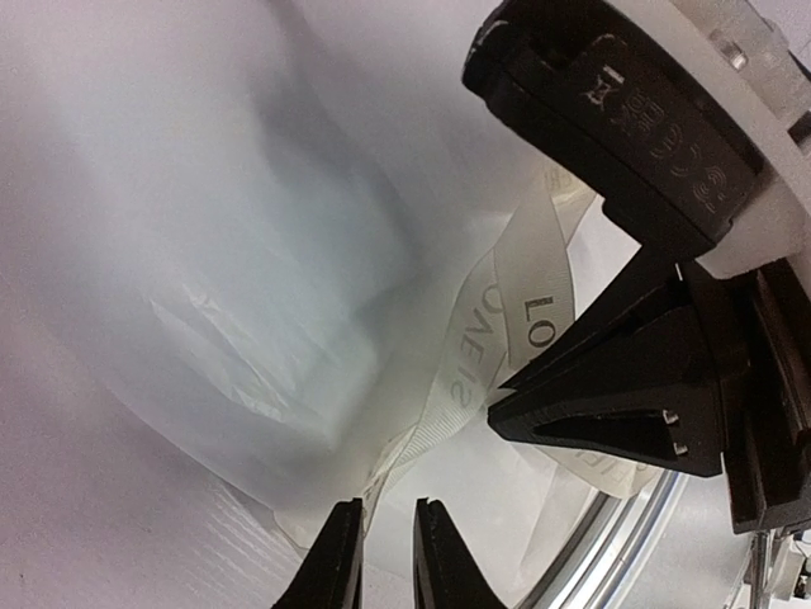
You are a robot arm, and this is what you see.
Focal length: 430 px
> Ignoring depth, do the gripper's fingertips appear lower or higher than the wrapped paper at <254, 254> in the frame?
Lower
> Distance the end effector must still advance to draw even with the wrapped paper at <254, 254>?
About 0.078 m
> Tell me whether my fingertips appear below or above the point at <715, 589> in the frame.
Above
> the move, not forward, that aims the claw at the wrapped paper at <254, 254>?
Left by 0.051 m; up by 0.037 m
